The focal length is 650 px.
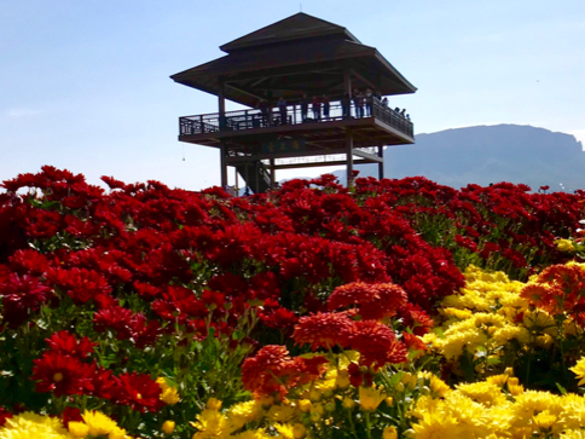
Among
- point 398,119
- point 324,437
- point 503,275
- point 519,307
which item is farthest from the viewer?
point 398,119

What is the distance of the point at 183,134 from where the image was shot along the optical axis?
20151mm

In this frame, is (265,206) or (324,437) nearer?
(324,437)

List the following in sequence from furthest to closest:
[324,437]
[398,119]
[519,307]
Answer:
[398,119]
[519,307]
[324,437]

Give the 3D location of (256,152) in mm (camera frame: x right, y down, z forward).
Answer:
(-1170, -2116, 21258)

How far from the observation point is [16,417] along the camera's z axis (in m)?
1.59

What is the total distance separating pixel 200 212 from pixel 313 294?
99 centimetres

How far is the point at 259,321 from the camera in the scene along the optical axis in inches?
130

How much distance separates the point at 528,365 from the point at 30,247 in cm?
284

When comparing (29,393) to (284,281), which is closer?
(29,393)

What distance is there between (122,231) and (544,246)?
179 inches

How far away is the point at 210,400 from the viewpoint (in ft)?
7.38

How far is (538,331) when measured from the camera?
3.19m

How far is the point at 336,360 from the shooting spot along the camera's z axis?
2.49 meters

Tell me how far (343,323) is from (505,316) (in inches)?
64.9

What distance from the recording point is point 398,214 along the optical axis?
558 cm

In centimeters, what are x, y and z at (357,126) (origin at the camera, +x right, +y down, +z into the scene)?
(177, -255, 1854)

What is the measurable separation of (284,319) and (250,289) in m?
0.31

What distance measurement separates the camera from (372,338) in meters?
2.09

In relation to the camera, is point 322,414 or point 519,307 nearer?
point 322,414

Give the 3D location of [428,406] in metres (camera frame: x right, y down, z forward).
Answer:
(0.43, 0.60, 2.07)

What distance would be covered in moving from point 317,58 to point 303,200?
13987mm

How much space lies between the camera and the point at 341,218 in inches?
208
